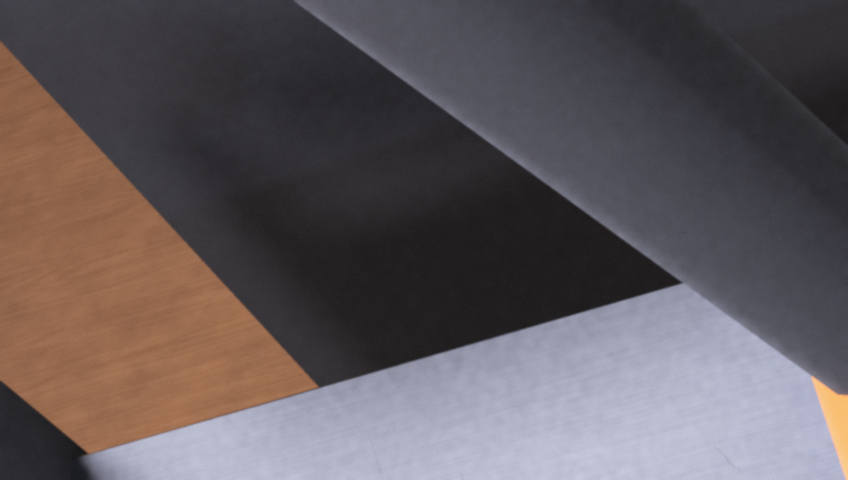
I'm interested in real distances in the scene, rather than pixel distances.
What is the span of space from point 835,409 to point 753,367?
0.776 feet

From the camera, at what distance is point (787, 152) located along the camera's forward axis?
1.582 feet

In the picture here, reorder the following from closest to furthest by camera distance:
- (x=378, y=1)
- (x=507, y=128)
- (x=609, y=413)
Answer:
1. (x=378, y=1)
2. (x=507, y=128)
3. (x=609, y=413)

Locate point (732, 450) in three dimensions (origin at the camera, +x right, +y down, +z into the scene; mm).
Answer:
(134, 91, 800)

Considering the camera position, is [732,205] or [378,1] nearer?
[378,1]

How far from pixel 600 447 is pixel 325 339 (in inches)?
20.46

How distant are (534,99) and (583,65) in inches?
0.54

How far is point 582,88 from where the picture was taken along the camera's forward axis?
43.1 cm

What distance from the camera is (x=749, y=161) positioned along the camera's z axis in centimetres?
47.2

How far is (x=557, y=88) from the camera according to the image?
0.429 meters

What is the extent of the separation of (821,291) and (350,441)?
404mm

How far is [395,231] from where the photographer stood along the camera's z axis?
1.224 metres

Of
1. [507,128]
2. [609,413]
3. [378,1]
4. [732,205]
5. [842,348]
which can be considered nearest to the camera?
[378,1]

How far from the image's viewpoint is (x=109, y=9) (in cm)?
103.4

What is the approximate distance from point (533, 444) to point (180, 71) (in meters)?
0.363

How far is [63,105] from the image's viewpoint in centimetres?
109.6

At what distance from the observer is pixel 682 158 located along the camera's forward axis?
1.502 ft

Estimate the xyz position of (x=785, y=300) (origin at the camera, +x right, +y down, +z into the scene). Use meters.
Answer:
(0.100, 0.017, 0.512)

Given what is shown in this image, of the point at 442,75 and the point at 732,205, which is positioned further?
the point at 732,205

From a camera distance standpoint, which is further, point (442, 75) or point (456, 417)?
point (456, 417)

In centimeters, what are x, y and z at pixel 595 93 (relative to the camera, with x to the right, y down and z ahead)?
(4.0, -3.4, 43.3)

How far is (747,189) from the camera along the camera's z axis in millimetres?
475

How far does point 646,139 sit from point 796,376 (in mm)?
383
